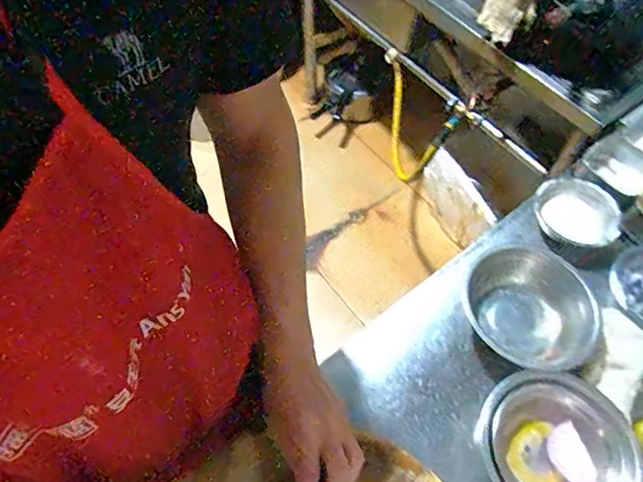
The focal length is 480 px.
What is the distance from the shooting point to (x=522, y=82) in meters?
1.091

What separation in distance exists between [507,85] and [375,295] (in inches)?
35.31

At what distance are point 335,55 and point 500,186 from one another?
38.96 inches

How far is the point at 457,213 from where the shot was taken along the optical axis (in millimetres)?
1750

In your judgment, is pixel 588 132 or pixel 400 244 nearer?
pixel 588 132

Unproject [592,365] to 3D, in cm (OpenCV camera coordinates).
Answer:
(36.8, 16.9, 65.5)

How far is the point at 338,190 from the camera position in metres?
2.073

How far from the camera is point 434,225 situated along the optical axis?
1.903 meters

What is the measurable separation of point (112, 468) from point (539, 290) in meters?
0.611

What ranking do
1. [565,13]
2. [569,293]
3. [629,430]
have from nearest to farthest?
[629,430] → [569,293] → [565,13]

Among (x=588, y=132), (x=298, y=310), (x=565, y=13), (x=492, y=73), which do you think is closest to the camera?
(x=298, y=310)

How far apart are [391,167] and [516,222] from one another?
127.1 centimetres

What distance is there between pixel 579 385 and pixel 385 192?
1.523 m

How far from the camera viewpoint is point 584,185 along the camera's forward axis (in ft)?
2.706

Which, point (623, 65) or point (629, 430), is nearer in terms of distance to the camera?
point (629, 430)

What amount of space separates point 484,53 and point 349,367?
846mm

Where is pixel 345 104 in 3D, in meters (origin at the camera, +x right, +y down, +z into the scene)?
(0.106, -0.609, 2.144)

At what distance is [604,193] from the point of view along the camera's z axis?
804 mm

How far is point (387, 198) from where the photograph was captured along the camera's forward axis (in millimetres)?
2064

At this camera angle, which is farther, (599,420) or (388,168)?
(388,168)

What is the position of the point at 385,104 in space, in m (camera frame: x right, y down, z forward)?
(0.273, -0.579, 2.051)

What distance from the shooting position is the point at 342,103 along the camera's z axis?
2.149 m

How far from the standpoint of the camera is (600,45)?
1.255 metres
